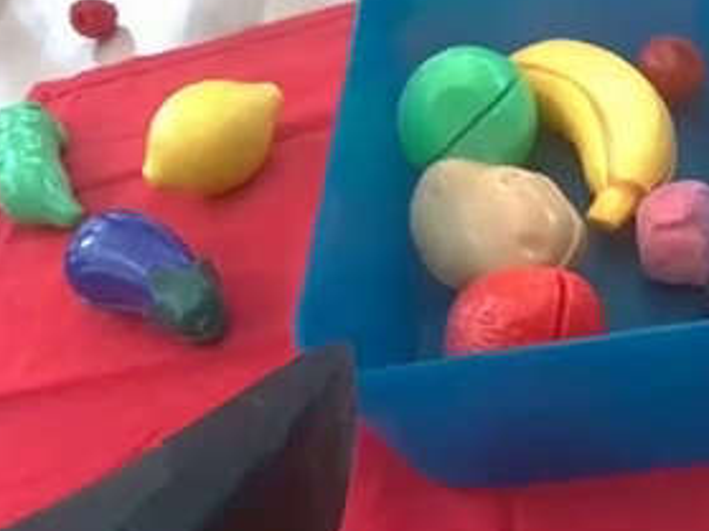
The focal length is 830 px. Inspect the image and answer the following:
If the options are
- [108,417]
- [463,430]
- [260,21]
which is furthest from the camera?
[260,21]

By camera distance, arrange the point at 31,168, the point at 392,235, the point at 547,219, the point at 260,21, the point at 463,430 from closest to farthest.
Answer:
the point at 463,430, the point at 547,219, the point at 392,235, the point at 31,168, the point at 260,21

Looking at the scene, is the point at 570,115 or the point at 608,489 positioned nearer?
the point at 608,489

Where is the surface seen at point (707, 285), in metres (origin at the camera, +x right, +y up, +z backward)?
(0.104, -0.006, -0.230)

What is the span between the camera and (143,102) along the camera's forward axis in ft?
1.40

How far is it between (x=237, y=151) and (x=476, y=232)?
0.13 m

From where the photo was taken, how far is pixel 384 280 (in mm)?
244

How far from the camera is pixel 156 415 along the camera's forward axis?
0.922 feet

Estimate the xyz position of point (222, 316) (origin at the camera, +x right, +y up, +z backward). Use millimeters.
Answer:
(-43, -17, -287)

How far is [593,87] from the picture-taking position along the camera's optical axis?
269 mm

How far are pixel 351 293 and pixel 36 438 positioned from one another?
13.7 cm

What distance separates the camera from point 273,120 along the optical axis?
34.6 cm

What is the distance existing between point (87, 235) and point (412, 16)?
0.469 feet

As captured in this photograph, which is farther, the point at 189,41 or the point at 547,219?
the point at 189,41

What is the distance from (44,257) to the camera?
36.3 centimetres

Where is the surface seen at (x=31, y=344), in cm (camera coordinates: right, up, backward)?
(-11.8, -2.9, -32.8)

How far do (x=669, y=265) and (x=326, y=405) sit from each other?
6.74 inches

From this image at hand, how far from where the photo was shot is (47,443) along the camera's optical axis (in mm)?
289

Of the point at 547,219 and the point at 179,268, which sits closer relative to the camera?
the point at 547,219

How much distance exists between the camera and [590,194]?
26.7 cm

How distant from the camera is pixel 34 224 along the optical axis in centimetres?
37.9

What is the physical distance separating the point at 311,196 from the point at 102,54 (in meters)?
0.21

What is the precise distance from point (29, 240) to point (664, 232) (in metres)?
0.27
